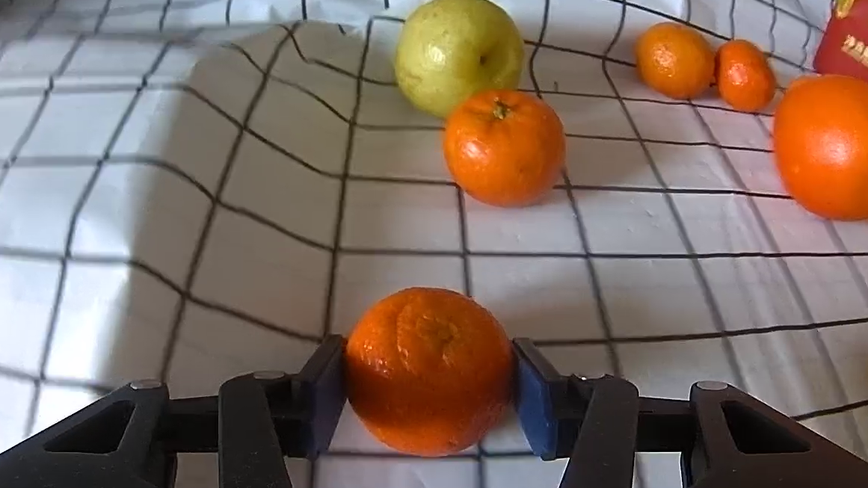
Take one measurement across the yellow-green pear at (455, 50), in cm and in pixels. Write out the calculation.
True size ≈ 5.8 cm
Edge pixels: (395, 76), (515, 26)
Size in pixels = √((515 − 395)² + (76 − 26)²) = 130 px
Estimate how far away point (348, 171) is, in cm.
23.1
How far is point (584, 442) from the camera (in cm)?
7.7
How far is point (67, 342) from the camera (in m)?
0.132
